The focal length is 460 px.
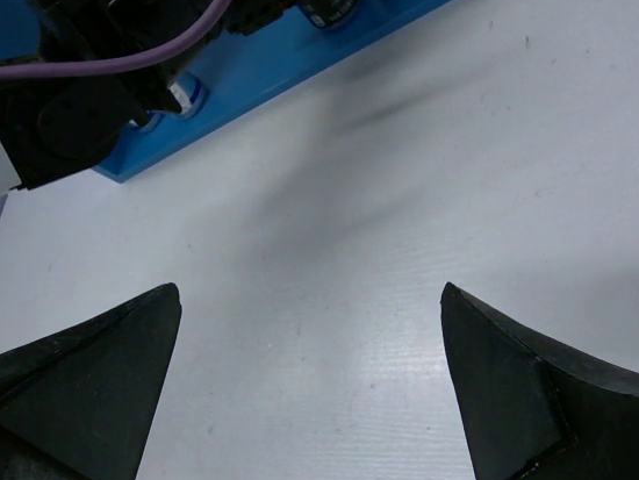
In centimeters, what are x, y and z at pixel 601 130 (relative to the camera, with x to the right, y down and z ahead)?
(17.0, -6.6, 27.2)

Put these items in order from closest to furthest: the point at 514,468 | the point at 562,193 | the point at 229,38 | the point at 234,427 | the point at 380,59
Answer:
the point at 514,468, the point at 562,193, the point at 234,427, the point at 380,59, the point at 229,38

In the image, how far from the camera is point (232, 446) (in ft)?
1.12

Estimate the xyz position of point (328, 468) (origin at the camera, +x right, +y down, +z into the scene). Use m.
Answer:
(0.006, 0.149, 0.295)

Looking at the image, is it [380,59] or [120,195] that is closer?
[380,59]

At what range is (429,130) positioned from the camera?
0.34m

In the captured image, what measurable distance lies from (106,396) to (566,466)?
0.302ft

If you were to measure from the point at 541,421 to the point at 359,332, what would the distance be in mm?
240

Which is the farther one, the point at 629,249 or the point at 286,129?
the point at 286,129

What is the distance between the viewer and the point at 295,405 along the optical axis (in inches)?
12.78

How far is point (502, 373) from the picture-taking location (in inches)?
3.77

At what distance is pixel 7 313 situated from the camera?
2.066ft

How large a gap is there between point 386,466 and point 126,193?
44.4cm

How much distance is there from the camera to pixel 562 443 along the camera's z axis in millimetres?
71

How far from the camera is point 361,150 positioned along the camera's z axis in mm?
373

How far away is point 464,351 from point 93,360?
0.09 m

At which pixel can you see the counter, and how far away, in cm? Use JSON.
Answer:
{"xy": [408, 174], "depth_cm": 33.9}

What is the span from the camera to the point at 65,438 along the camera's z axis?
0.283 feet
